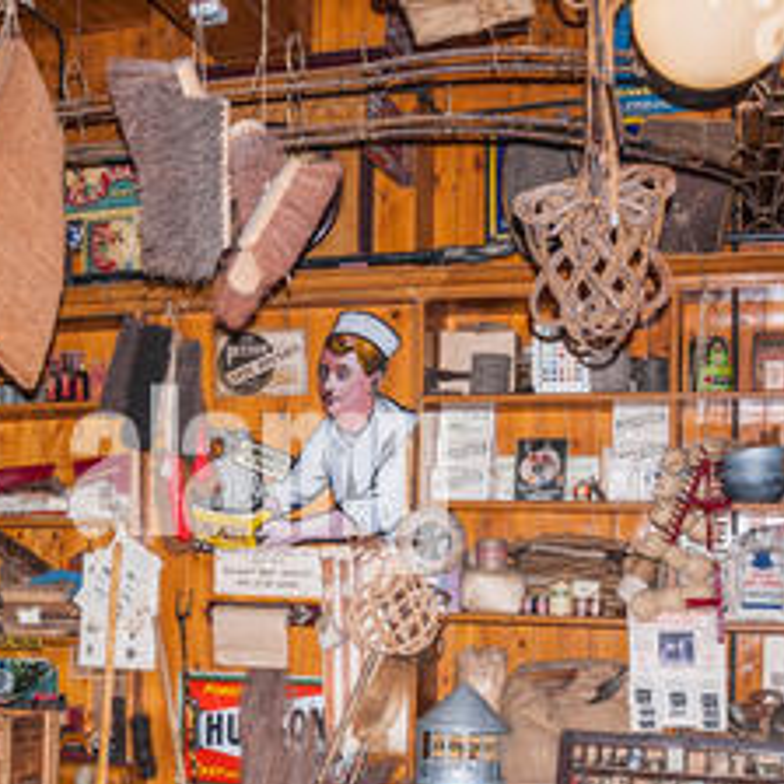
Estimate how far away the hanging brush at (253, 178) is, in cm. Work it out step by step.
Opposite edges: (239, 121), (238, 235)
Real size parallel to the image plane: about 27.0 cm
Apparent size = sqrt((239 - 238)^2 + (235 - 121)^2) = 114 px
Focal length: about 1170 px
Depth = focal length * real size / apparent size = 1170 * 27.0 / 114 = 277.1 cm
